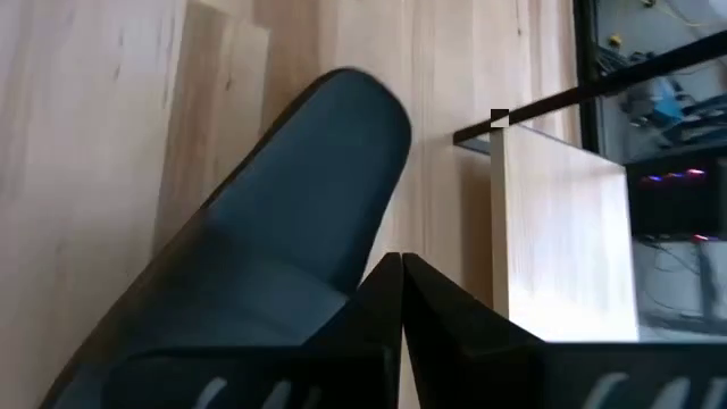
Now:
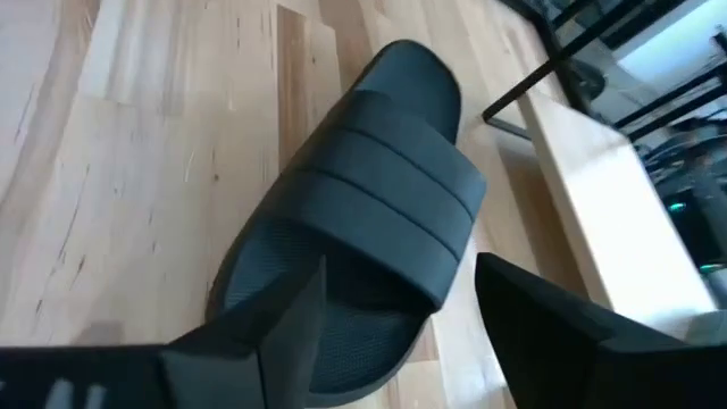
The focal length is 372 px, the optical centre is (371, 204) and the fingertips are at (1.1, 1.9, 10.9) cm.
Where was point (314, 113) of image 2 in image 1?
[214, 166]
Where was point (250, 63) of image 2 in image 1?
[130, 103]
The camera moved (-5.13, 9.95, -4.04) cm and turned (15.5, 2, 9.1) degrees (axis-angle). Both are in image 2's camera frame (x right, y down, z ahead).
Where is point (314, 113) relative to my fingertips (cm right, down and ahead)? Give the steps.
Match in image 1: (214, 166)
Lens distortion: small
Without the rotation = (214, 166) rotated by (-15.5, -2, -9.1) degrees = (199, 295)
Parallax in y = 295 - 113 = 182 px
Pixels from centre = 295 - 204 = 91 px
Depth = (focal length * move down - pixels from centre * move ahead) / parallax = (372 * 9.95 - 91 * (-4.04)) / 182 = (3701.4 - (-367.64)) / 182 = 4069.04 / 182 = 22.4 cm
Right of the camera = (x - centre x) * depth / focal length = (314 - 371) * 22.4 / 372 = -3.4 cm
Down from the camera = (y - centre y) * depth / focal length = (113 - 204) * 22.4 / 372 = -5.5 cm
From the fingertips = (right, down, depth) - fingertips = (-3.4, -5.5, 22.4) - (1.1, 1.9, 10.9) = (-4.5, -7.4, 11.5) cm
Would closing now pinch that exact spot? no
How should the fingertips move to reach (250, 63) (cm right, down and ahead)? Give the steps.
Match in image 1: (130, 103)
Lens distortion: small
Without the rotation = (130, 103) rotated by (-15.5, -2, -9.1) degrees = (112, 244)
Parallax in y = 244 - 63 = 181 px
Pixels from centre = 244 - 204 = 40 px
Depth = (focal length * move down - pixels from centre * move ahead) / parallax = (372 * 9.95 - 40 * (-4.04)) / 181 = (3701.4 - (-161.6)) / 181 = 3863 / 181 = 21.3 cm
Right of the camera = (x - centre x) * depth / focal length = (250 - 371) * 21.3 / 372 = -6.9 cm
Down from the camera = (y - centre y) * depth / focal length = (63 - 204) * 21.3 / 372 = -8.1 cm
From the fingertips = (right, down, depth) - fingertips = (-6.9, -8.1, 21.3) - (1.1, 1.9, 10.9) = (-8.0, -10.0, 10.4) cm
Would closing now pinch that exact spot? no
